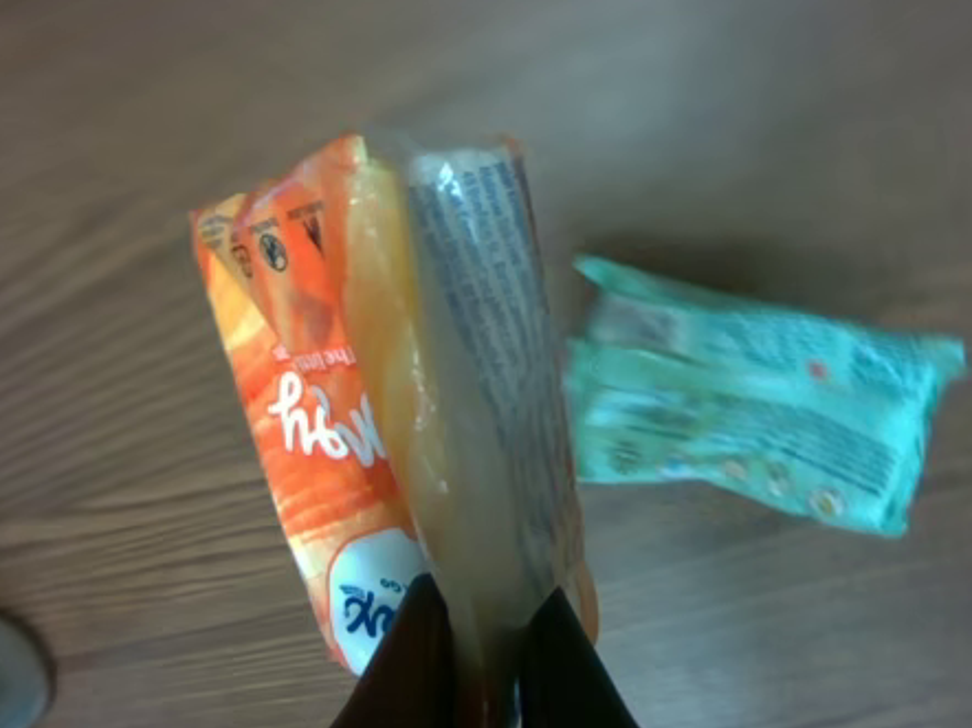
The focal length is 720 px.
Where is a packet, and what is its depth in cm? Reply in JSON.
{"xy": [757, 399], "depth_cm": 22.8}
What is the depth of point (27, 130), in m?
0.291
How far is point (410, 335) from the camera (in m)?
0.077
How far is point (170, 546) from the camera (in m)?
0.324
